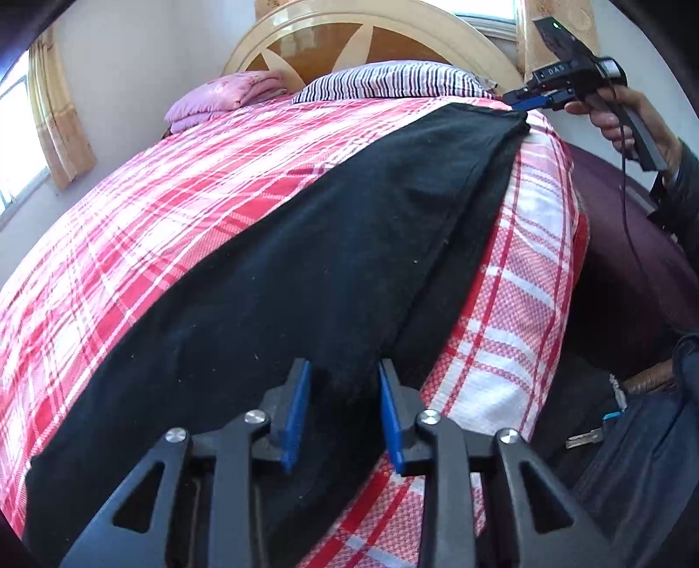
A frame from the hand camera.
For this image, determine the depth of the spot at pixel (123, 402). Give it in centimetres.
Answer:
10.7 centimetres
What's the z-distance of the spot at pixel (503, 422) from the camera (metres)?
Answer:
0.097 metres
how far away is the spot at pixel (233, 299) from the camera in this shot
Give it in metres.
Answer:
0.150 metres
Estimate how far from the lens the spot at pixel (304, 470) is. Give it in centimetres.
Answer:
9.2 centimetres
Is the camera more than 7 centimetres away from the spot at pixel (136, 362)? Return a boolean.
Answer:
True
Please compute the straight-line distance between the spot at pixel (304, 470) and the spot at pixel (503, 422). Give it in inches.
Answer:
3.6 inches
